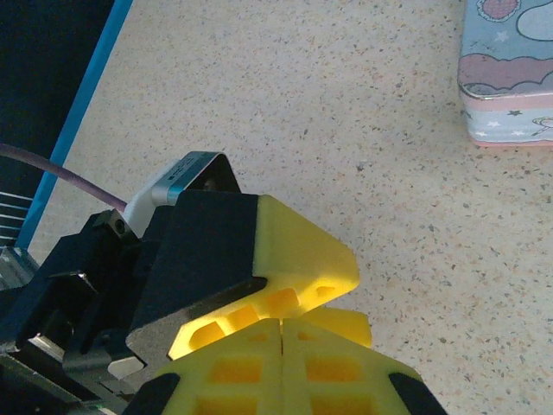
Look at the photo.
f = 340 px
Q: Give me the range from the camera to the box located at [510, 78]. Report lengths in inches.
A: It's 6in away.
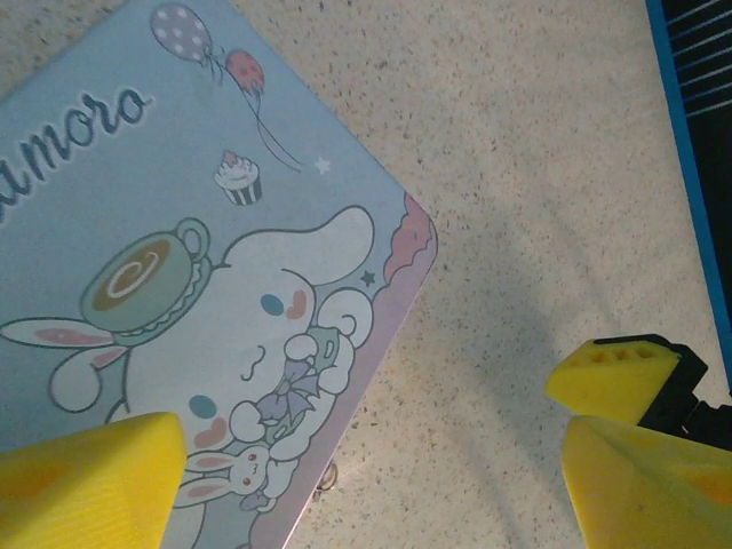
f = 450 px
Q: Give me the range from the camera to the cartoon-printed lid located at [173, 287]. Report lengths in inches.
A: It's 5in away.
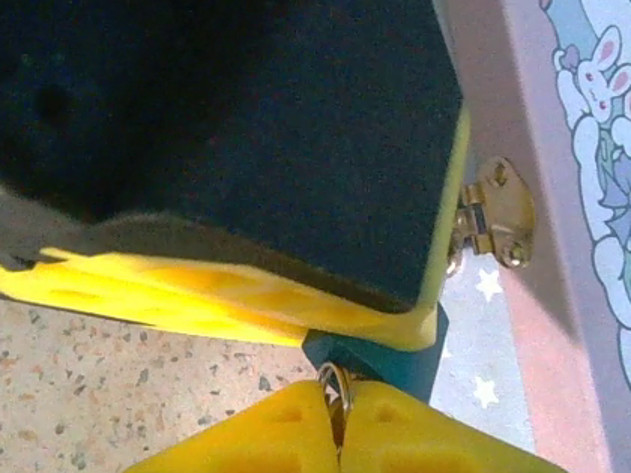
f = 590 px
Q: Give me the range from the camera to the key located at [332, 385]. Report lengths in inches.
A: It's 4in away.
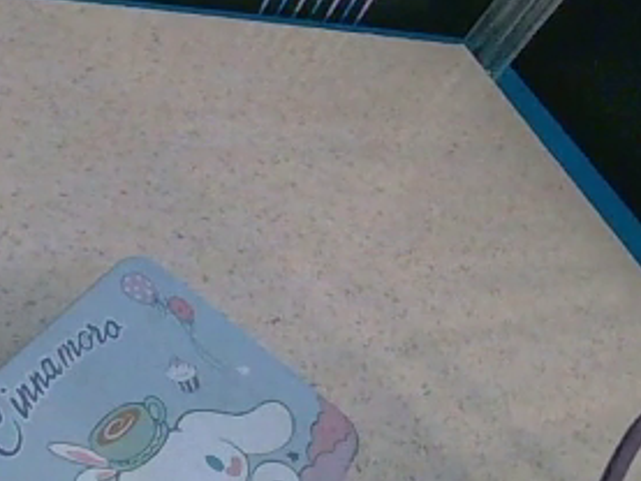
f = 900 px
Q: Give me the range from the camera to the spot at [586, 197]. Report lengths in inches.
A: It's 33in away.
